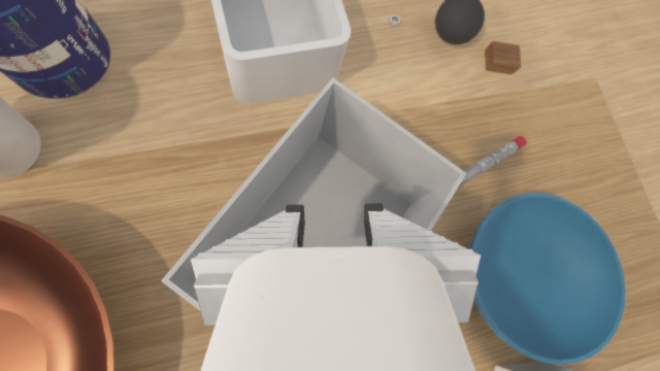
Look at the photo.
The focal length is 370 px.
- The nut at (395, 19) — depth? Roughly is fine.
- 0.35m
- Could you estimate how far the bin at (332, 180) is from the camera? Roughly is fine.
- 0.30m
- how far away is the block at (502, 58) from the camera in this shot
Roughly is fine.
- 0.34m
- what is distance of the bowl at (548, 278) to the camera
Roughly is fine.
- 0.30m
- Find the depth of the ball at (459, 21). Roughly is fine.
- 0.32m
- What distance is the can at (52, 47) from the camera at? Roughly is fine.
- 0.24m
- Give the depth of the surface at (142, 23) relative to the camera. Roughly is fine.
- 0.32m
